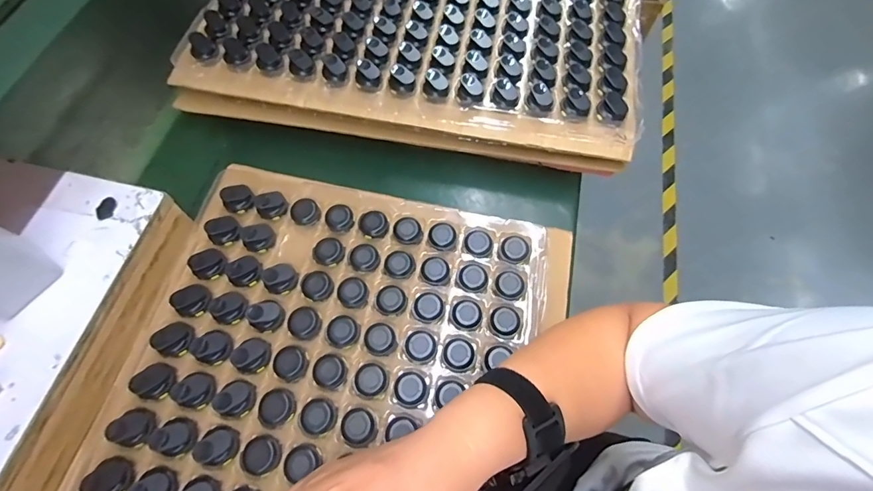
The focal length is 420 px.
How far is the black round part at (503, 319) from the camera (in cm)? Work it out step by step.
Edge pixels: (490, 321), (520, 321)
True size ≈ 2.8 cm
Size in pixels = 520 - 490 = 30 px
Distance = focal length × true size / size in pixels = 420 × 2.8 / 30 = 39.2 cm
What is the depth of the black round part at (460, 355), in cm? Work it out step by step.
Edge pixels: (458, 338), (458, 372)
True size ≈ 3.0 cm
Size in pixels = 372 - 338 = 34 px
Distance = focal length × true size / size in pixels = 420 × 3.0 / 34 = 37.1 cm
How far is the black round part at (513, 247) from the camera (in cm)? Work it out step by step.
Edge pixels: (500, 249), (529, 249)
True size ≈ 3.0 cm
Size in pixels = 529 - 500 = 29 px
Distance = focal length × true size / size in pixels = 420 × 3.0 / 29 = 43.4 cm
